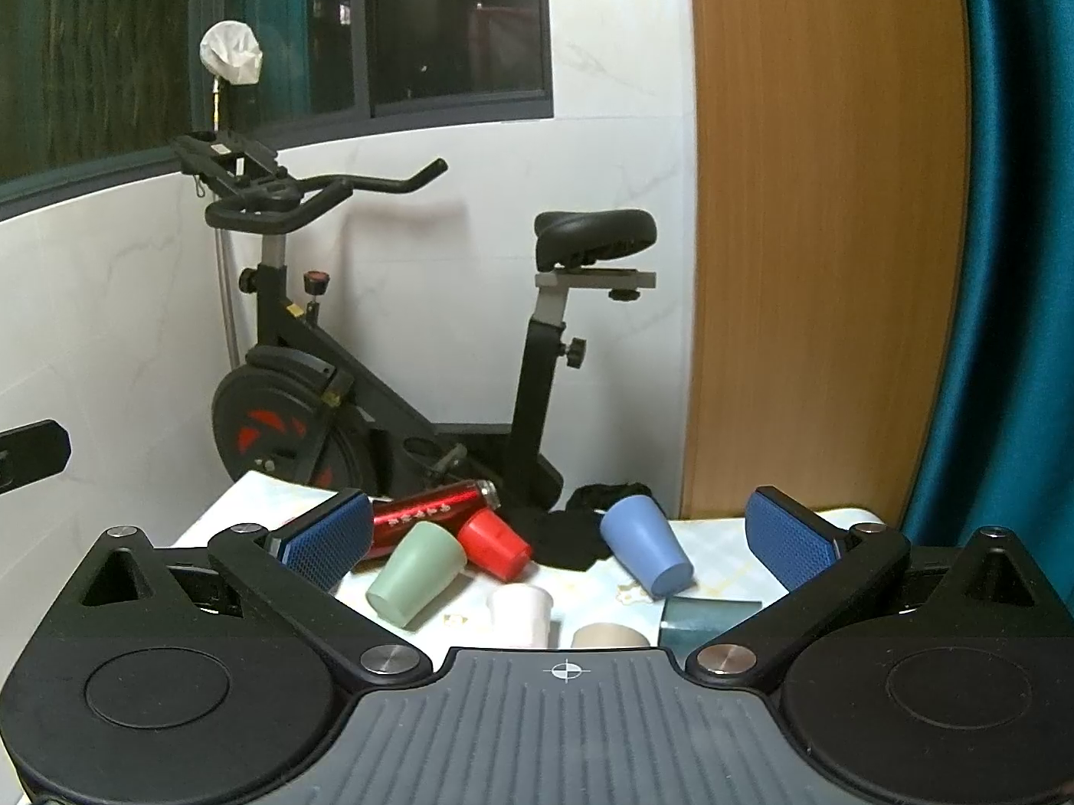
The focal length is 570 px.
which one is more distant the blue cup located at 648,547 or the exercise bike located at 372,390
It's the exercise bike.

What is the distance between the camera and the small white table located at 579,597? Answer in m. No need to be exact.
0.57 meters or so.

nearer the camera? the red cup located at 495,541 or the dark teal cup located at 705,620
Pretty sure it's the dark teal cup.

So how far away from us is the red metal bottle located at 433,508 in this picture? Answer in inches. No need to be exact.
About 25 inches from the camera.

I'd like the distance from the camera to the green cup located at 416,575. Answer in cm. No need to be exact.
53 centimeters or so.

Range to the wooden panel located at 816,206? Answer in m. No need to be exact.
It's 0.54 meters away.

